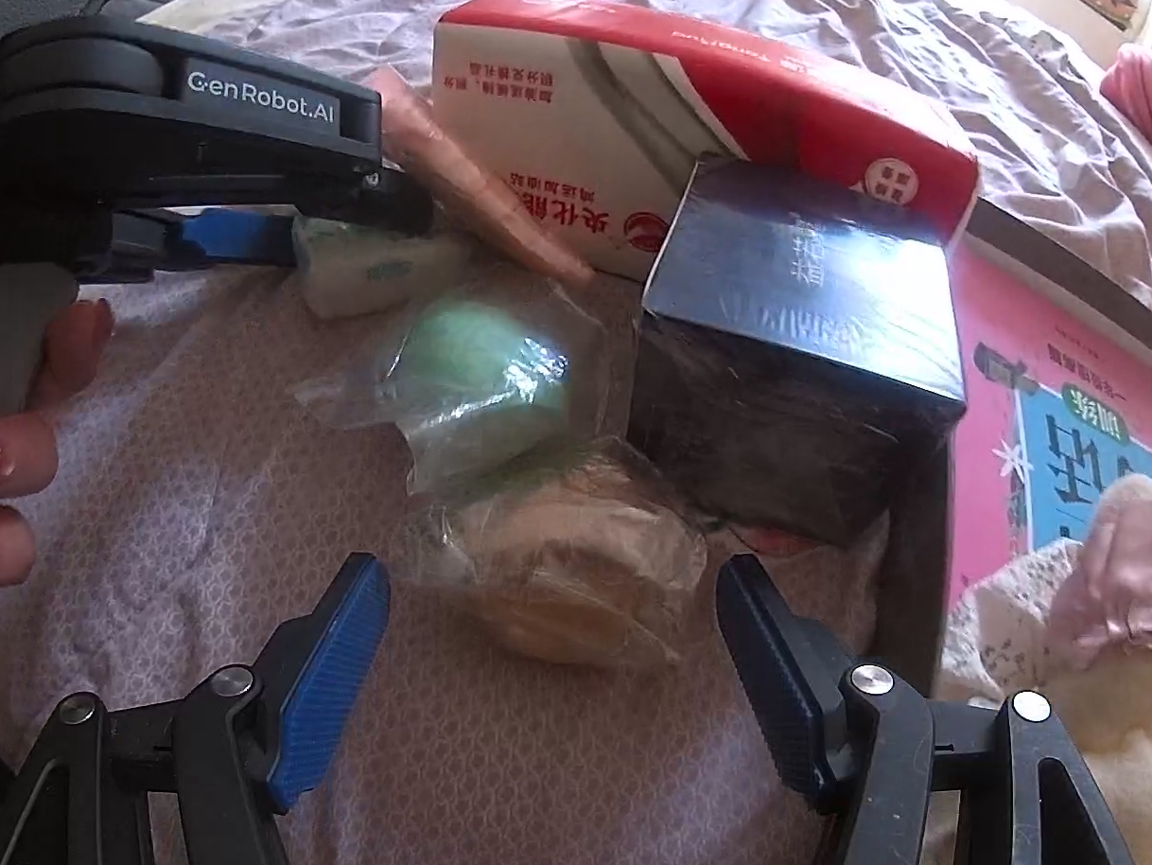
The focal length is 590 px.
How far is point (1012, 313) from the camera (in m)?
0.20
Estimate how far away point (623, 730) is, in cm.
12.1
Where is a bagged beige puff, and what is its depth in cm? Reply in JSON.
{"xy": [577, 562], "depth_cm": 11.5}
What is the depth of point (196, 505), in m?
0.14
